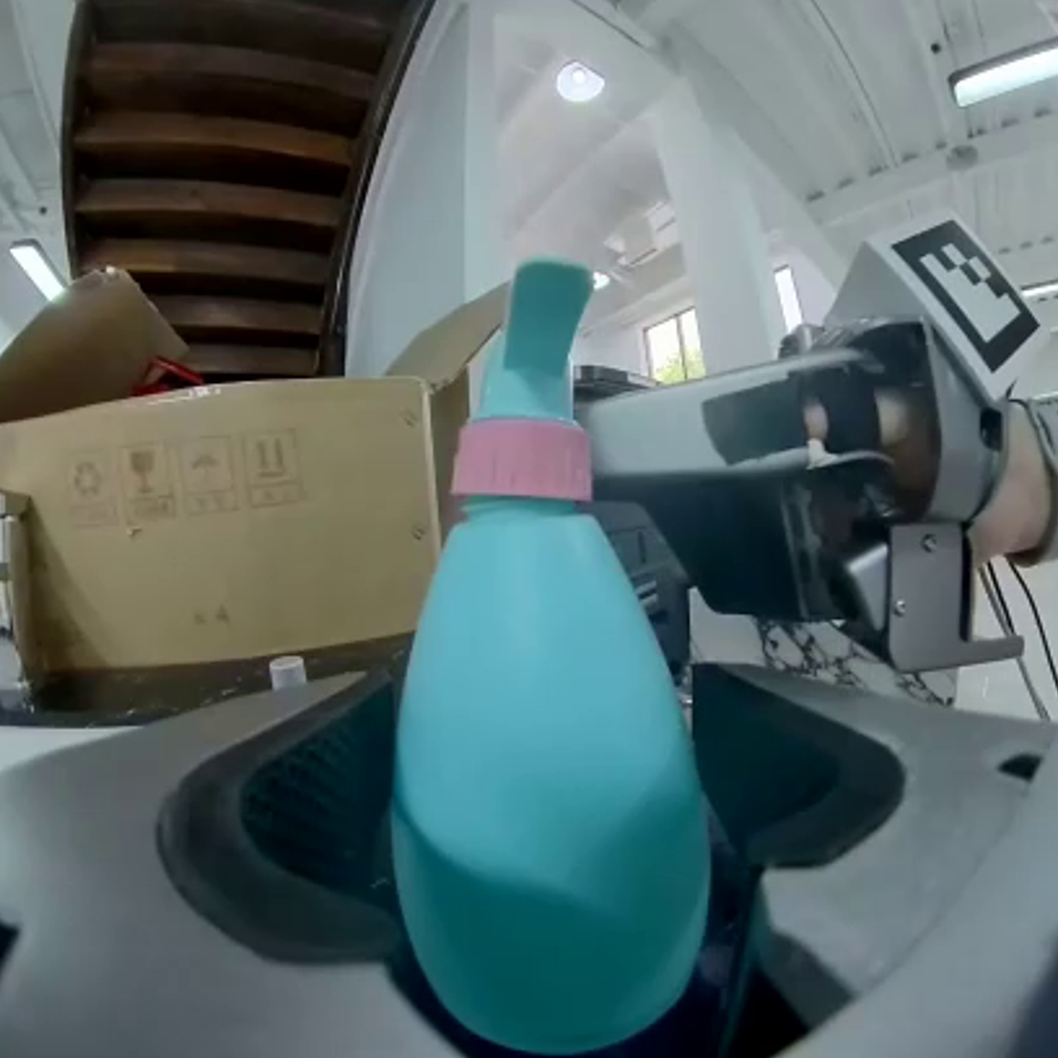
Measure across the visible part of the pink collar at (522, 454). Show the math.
True size ~ 1.5 cm
Endpoints: (522, 495), (523, 420)
Apparent size = sqrt((523 - 522)**2 + (495 - 420)**2) = 75 px
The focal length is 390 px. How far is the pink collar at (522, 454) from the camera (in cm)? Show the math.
Distance = focal length * true size / apparent size = 390 * 1.5 / 75 = 7.8 cm
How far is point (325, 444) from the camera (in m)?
0.352
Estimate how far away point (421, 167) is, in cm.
103.0
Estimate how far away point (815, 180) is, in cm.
176.2
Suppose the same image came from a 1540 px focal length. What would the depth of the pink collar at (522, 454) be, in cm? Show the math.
Distance = focal length * true size / apparent size = 1540 * 1.5 / 75 = 30.8 cm
